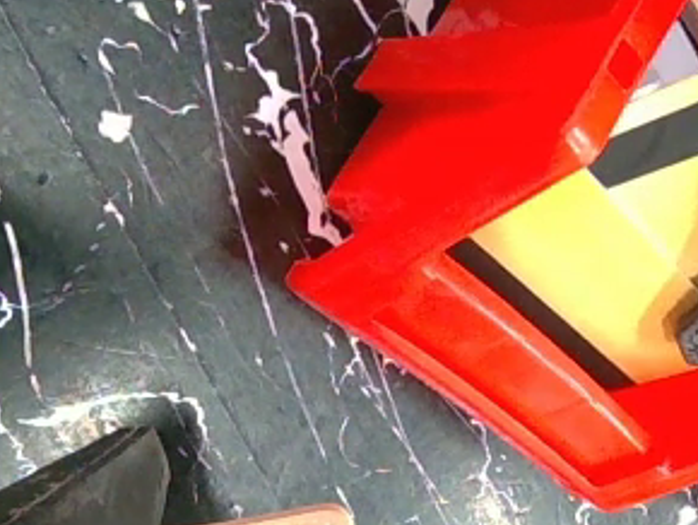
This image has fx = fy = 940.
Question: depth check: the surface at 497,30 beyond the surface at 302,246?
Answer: No

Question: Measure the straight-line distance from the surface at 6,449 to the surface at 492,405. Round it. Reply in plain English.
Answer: Around 10 cm, point to point.

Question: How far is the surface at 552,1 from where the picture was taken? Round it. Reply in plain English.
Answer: Around 19 cm.

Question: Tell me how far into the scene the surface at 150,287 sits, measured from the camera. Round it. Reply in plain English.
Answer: Estimated at 20 cm.

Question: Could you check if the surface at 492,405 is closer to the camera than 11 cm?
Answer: No

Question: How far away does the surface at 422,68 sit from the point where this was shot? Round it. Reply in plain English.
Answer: I'd estimate 20 cm.

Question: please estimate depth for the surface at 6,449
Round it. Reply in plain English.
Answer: Maybe 19 cm.

